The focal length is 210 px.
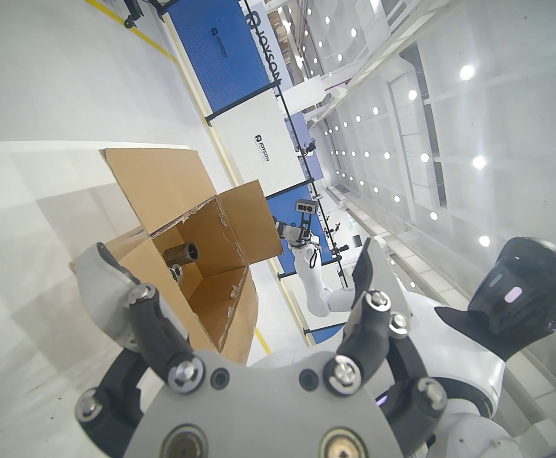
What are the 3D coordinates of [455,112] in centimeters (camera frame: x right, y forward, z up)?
(388.3, 394.4, 246.5)

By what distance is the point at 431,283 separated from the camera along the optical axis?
5210mm

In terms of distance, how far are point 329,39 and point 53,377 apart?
910.3 centimetres

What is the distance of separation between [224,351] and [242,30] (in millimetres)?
3643

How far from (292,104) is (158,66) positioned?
4.280 metres

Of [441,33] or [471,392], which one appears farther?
[441,33]

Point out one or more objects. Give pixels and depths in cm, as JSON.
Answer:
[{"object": "cylinder", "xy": [183, 253], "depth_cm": 49.7}]

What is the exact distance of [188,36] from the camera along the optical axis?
268.8cm

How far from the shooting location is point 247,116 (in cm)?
297.1

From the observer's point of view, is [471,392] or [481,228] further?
[481,228]

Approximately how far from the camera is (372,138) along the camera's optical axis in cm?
661.3

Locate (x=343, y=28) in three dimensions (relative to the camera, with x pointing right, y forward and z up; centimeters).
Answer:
(221.0, 551.3, 582.0)

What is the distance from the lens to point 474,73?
3.318 meters

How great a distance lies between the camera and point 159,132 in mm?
1804

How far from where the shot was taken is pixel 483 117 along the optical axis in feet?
11.397

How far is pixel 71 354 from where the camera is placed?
27.1 centimetres

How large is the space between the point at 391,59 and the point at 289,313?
21.169 feet

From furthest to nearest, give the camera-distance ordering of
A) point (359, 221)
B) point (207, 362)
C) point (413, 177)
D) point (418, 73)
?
1. point (359, 221)
2. point (413, 177)
3. point (418, 73)
4. point (207, 362)
